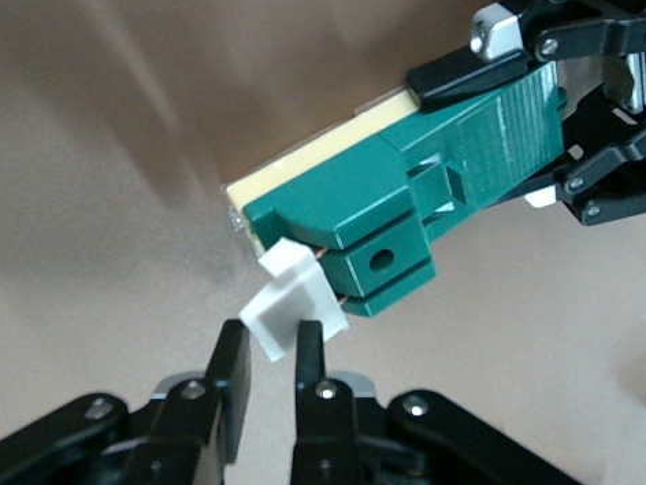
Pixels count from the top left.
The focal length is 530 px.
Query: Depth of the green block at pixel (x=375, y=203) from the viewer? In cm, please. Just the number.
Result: 15.5
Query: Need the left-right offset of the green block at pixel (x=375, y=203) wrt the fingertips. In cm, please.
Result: right by 3.1
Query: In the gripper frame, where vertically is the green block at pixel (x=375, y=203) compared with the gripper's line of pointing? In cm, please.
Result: up by 4.9
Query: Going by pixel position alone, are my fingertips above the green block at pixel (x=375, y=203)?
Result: no
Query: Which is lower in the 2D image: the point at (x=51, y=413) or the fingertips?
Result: the point at (x=51, y=413)
